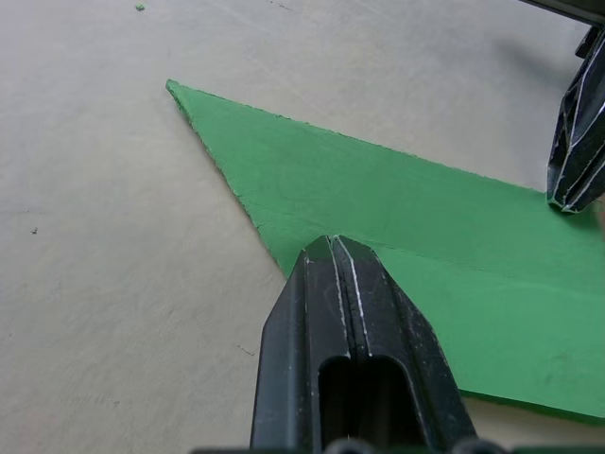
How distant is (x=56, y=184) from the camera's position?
10.0 cm

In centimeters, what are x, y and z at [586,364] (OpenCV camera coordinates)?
(7.7, 3.7, 9.9)

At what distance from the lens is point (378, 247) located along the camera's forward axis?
4.12 inches

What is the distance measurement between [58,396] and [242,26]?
0.434 ft

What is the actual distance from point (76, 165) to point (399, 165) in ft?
0.318

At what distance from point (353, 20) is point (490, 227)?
0.103 metres

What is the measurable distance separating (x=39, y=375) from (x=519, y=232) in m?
0.136

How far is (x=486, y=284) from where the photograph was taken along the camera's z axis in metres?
0.106

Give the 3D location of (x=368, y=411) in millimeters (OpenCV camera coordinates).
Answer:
(11, 31, 61)

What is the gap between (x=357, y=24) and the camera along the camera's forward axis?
156 mm

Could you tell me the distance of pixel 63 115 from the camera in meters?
0.110

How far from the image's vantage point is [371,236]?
106mm

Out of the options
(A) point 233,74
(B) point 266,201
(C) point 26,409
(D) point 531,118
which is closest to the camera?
(C) point 26,409

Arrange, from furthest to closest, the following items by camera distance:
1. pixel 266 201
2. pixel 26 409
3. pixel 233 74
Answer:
pixel 233 74
pixel 266 201
pixel 26 409

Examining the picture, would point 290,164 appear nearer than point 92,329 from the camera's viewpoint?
No

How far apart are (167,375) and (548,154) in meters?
0.152

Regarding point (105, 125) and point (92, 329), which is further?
point (105, 125)

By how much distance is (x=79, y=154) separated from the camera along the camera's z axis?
10.5cm

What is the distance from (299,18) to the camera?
15.0 cm

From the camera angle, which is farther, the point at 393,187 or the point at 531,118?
the point at 531,118

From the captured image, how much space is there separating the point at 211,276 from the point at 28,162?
0.200ft

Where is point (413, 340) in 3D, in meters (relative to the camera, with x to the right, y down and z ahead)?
(0.019, 0.019, 0.063)

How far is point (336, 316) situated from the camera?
64 mm
